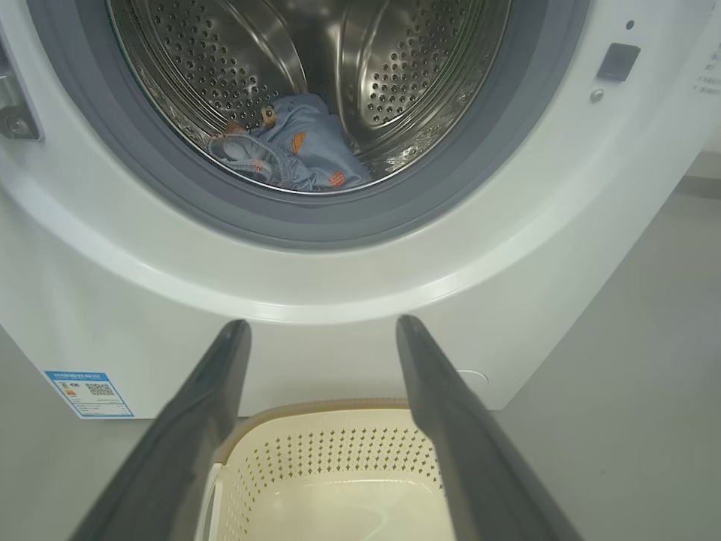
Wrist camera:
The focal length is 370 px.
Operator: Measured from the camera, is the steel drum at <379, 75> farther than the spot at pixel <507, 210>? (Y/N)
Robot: Y
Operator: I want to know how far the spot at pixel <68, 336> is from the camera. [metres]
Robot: 0.326 metres
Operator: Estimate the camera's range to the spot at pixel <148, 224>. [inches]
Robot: 10.8 inches
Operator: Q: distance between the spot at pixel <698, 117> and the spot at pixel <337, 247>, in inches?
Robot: 10.5 inches
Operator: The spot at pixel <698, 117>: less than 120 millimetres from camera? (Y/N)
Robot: N
